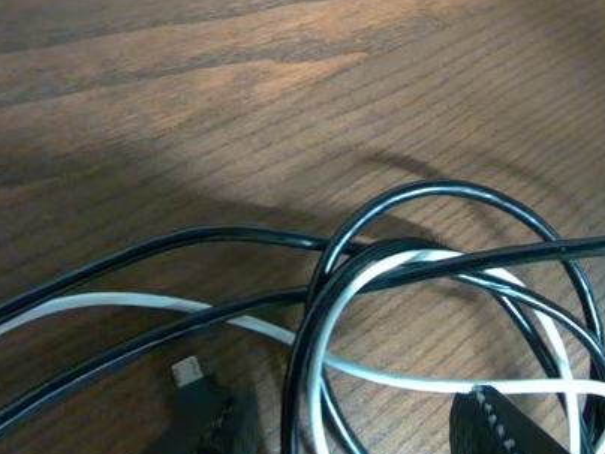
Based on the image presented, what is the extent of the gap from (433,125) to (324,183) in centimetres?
5.0

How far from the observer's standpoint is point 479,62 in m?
0.186

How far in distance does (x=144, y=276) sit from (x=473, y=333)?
0.338ft

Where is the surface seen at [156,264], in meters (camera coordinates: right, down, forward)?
(-0.038, 0.010, 0.131)

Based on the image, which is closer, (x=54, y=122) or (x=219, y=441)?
(x=219, y=441)

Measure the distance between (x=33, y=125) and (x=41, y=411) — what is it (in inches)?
2.74

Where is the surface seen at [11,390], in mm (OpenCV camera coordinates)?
(-65, 37, 115)

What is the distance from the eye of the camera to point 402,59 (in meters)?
0.173

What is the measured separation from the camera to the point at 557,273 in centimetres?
17.2

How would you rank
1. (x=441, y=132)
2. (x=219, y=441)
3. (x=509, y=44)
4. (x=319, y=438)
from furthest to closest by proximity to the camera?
(x=509, y=44)
(x=441, y=132)
(x=319, y=438)
(x=219, y=441)

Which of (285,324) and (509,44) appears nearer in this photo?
(285,324)

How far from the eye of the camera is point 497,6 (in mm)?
197

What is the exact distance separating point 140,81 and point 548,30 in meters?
0.171

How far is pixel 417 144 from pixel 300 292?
0.225 feet

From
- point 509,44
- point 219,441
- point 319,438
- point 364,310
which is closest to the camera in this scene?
point 219,441

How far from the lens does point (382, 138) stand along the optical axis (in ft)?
0.534

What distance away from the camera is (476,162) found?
0.173 metres

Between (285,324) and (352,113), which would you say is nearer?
(285,324)

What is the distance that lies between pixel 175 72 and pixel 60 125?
0.034m

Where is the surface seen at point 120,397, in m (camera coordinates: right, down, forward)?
(-0.043, 0.041, 0.121)

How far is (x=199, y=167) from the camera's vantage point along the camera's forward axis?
0.141 metres

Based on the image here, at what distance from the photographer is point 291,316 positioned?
0.454ft

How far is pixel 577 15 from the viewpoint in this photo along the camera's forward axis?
0.698 feet
